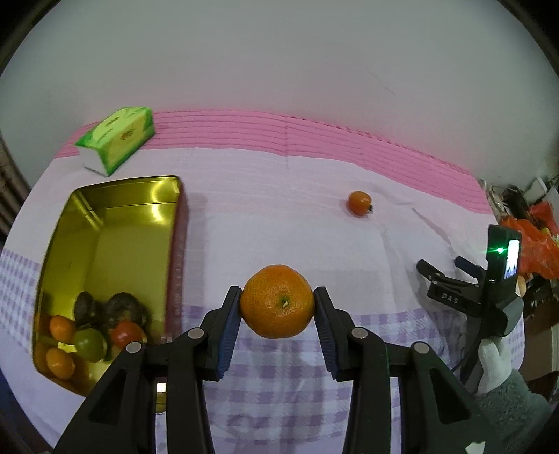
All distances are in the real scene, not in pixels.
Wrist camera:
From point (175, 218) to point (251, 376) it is 16 cm.
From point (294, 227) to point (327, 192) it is 8 cm.
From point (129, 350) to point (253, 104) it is 45 cm.
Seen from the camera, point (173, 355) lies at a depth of 6 cm.
